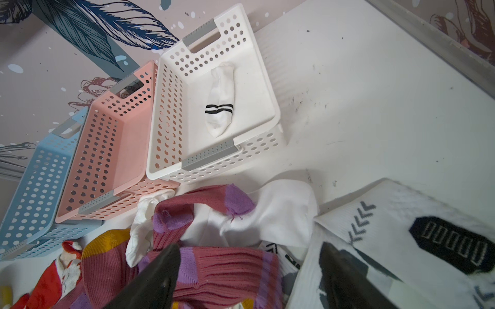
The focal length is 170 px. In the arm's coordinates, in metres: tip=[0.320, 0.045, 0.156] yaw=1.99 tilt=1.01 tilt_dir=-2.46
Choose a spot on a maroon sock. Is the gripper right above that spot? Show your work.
Maroon sock: at (222, 270)
Where the gripper would land: (293, 253)
Offset right in the picture ≈ -0.075 m
Offset up in the picture ≈ -0.017 m
Picture right, in the arm's axes = (cos(yaw), sin(yaw)) = (cos(1.99), sin(1.99)) = (-0.407, 0.913)
Picture up, in the arm's axes = (-sin(yaw), cos(yaw)) = (-0.913, -0.407)
Move = offset right × picture right + offset up × picture up = -0.075 × (-0.407, 0.913) + (-0.017) × (-0.913, -0.407) = (0.046, -0.062) m
New position = tip + move = (0.320, 0.045) + (0.046, -0.062) = (0.366, -0.017) m
Length of the move = √(0.046² + (-0.062)²) = 0.077 m
Lined up (within 0.02 m)? 0.077 ≥ 0.02, so no
